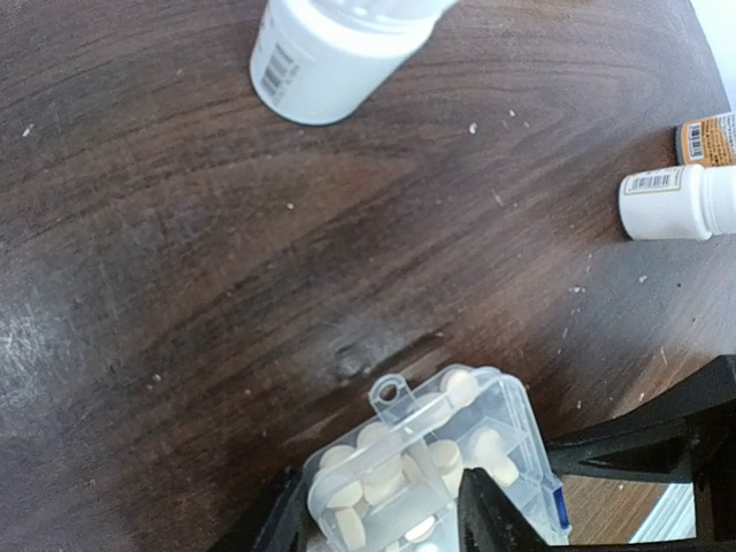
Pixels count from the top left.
What is the distance between the camera and the pill box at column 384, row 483?
Approximately 9 centimeters.
